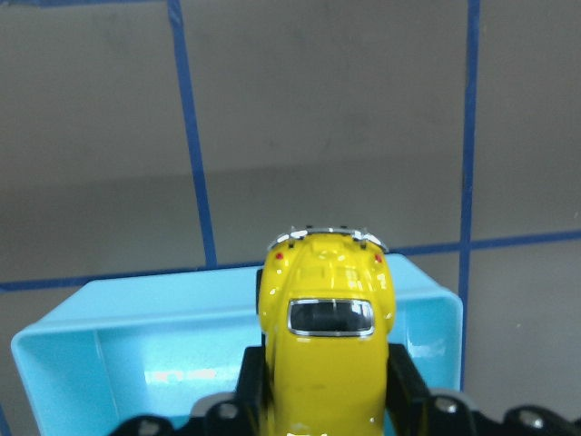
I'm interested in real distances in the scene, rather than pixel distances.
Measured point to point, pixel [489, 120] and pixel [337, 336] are 12 inches apart.
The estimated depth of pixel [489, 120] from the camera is 14 inches.
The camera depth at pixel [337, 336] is 5 inches.
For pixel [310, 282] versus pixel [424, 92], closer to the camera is pixel [310, 282].
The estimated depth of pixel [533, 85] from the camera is 14 inches.
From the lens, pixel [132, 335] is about 16 inches away.
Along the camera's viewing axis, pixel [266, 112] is 14 inches out.
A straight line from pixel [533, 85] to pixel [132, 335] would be 17 inches long.
